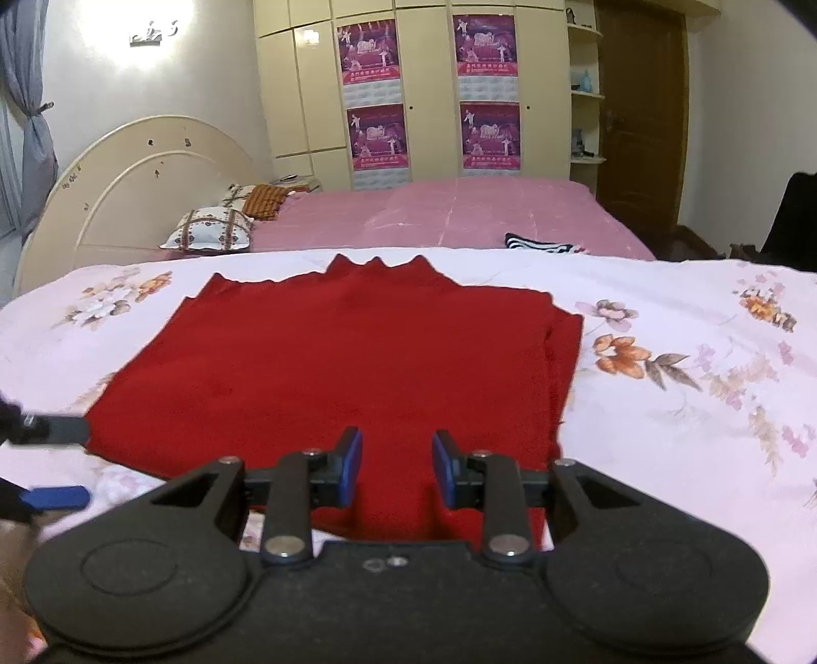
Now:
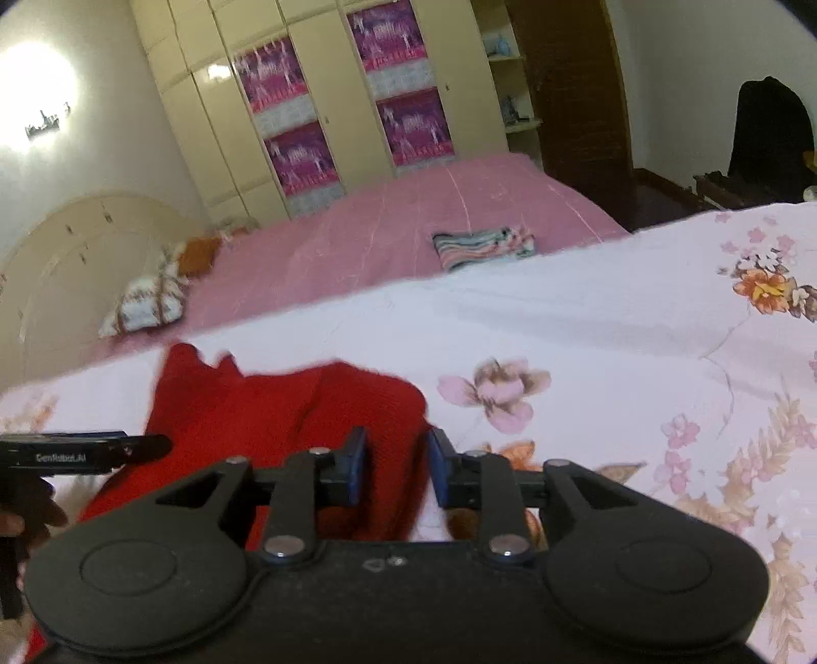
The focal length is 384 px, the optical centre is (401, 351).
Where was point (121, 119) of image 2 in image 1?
[217, 53]
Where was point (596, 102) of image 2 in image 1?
[657, 155]
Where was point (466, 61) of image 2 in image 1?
[551, 87]
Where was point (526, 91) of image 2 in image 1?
[596, 129]
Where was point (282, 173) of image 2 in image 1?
[355, 144]
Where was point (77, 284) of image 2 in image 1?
[145, 194]
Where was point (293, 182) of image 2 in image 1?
[364, 155]
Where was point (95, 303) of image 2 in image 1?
[157, 216]
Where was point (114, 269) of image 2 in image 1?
[182, 190]
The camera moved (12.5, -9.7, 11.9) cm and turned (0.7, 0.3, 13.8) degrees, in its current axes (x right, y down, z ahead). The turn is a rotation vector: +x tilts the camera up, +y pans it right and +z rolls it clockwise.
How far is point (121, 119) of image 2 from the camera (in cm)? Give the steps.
Same point in image 1: (217, 53)
Lens distortion: too large to triangulate
Depth ≈ 142.9 cm
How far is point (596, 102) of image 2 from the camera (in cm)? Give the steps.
Same point in image 1: (657, 155)
Lens distortion: too large to triangulate
Depth ≈ 219.0 cm
